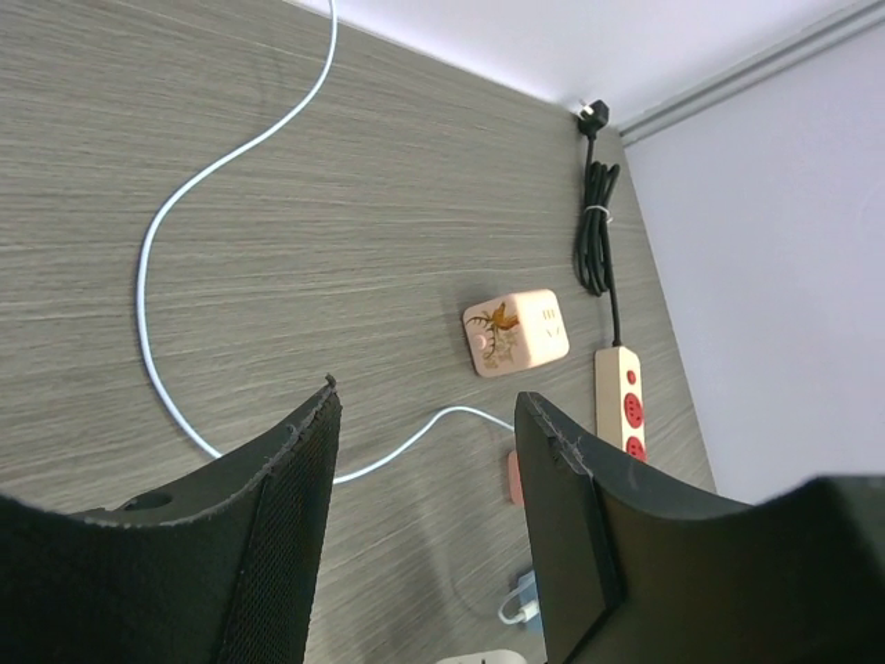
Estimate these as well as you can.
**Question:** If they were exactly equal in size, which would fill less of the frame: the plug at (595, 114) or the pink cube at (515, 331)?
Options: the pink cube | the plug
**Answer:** the plug

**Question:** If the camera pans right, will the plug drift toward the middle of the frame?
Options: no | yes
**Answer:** yes

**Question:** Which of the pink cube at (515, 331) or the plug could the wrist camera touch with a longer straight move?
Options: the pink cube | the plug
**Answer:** the plug

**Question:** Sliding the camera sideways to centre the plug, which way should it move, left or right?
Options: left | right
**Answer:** right

